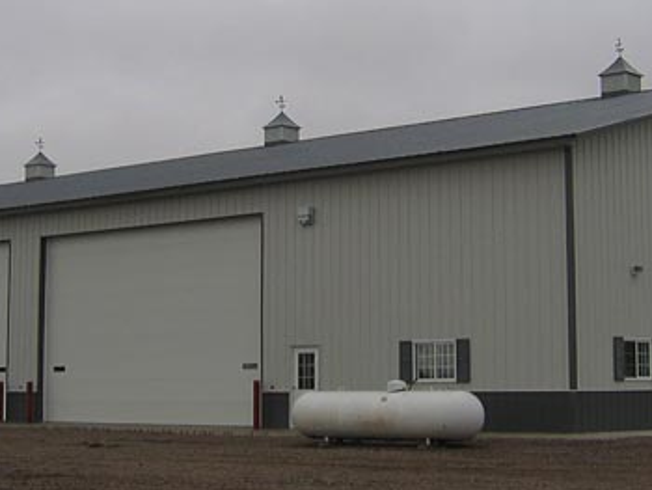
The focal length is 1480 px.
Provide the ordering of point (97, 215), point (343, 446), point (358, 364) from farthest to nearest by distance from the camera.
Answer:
point (97, 215), point (358, 364), point (343, 446)

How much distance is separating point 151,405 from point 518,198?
10.6 metres

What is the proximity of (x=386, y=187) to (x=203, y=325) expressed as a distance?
19.6 ft

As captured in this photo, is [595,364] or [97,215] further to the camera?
[97,215]

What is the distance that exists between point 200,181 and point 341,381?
6.10 meters

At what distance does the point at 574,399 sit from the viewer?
2577 centimetres

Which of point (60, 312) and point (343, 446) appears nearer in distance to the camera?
point (343, 446)

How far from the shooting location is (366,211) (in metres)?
29.0

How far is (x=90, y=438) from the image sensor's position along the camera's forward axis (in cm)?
2633

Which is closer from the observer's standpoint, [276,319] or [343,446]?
[343,446]

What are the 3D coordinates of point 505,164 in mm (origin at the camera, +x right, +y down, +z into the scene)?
(3296, -1469, 27097)

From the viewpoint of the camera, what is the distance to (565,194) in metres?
26.1

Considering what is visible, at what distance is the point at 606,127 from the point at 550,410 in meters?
5.19

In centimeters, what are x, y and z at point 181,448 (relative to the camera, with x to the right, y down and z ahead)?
(-224, 314, 2322)

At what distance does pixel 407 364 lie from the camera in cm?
2809

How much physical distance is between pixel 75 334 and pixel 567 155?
13.9 meters

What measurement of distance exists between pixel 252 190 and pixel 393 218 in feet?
13.9

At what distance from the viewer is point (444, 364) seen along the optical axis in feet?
90.6

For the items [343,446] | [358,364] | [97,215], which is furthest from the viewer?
[97,215]

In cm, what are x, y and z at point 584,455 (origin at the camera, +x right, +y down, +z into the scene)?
(361, 294, 2089)

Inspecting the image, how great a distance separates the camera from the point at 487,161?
2735 centimetres

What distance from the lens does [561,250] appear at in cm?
2613

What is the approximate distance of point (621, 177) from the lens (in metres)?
27.4
